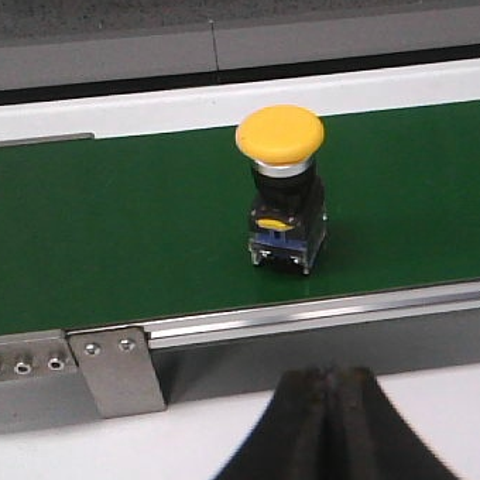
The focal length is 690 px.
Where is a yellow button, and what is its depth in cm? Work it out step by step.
Pixel: (278, 136)
Opposite edges: (236, 134), (324, 134)
Size in pixels = 324 - 236 = 88 px
Physical size ≈ 3.7 cm
Distance from the camera = focal length * physical size / size in pixels = 690 * 3.7 / 88 = 29.0 cm
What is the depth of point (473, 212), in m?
0.37
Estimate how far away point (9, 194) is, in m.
0.39
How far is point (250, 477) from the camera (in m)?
0.08
